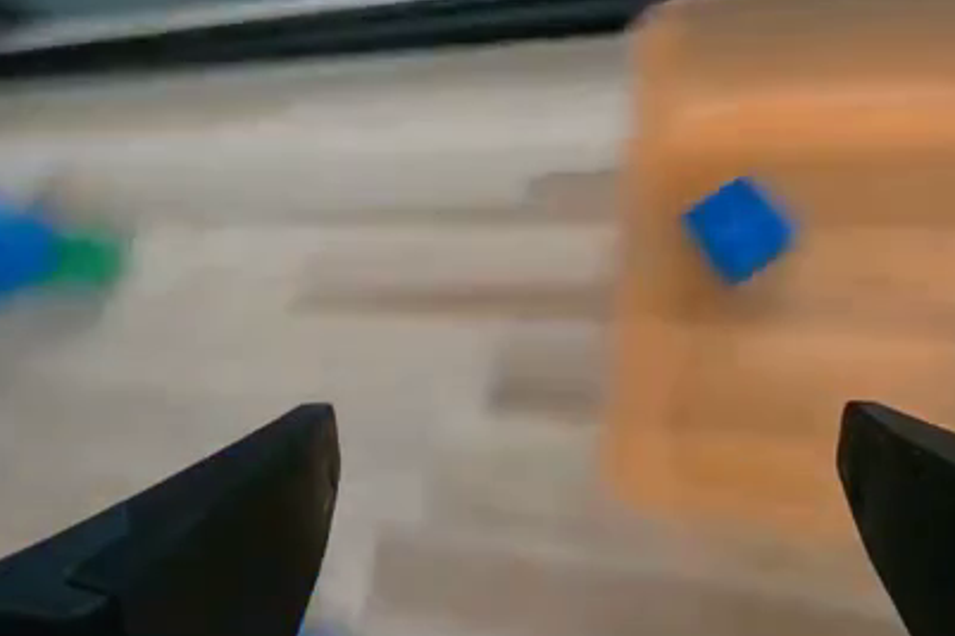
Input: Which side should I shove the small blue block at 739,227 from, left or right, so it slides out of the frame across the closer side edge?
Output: left
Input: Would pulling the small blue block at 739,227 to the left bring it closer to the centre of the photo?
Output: yes
